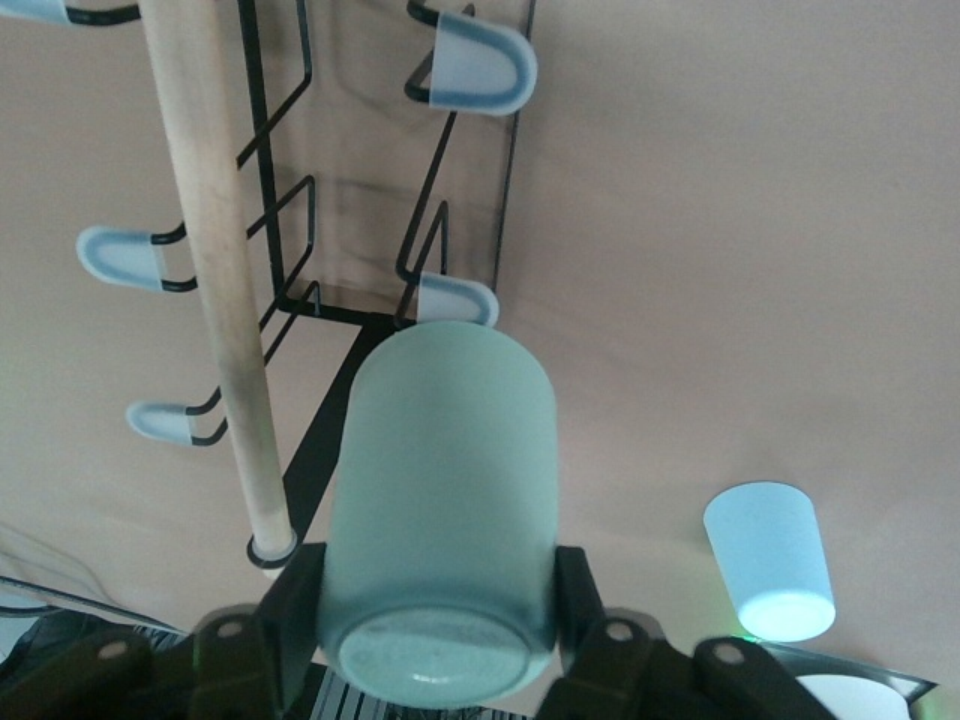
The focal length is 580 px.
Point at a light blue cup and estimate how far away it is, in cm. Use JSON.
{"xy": [435, 618], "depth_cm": 12.4}
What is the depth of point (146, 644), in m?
0.109
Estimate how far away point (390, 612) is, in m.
0.123
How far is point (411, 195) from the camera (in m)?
0.313
